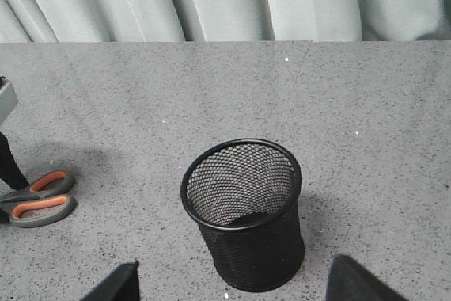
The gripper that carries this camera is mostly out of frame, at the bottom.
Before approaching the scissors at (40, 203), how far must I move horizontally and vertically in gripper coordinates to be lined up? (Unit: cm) left by 21.2, down by 10.4
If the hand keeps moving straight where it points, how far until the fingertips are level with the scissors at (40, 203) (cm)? 30.2
